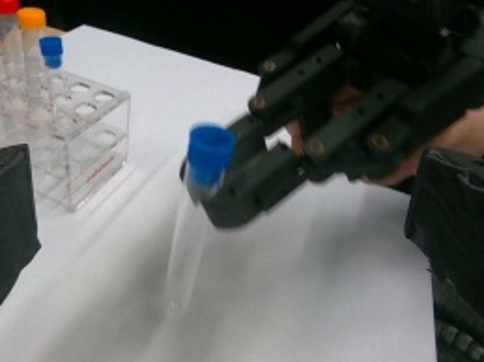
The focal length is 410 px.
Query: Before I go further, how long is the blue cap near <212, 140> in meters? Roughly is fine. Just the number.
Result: 0.02
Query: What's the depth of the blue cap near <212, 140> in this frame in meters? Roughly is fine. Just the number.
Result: 0.15
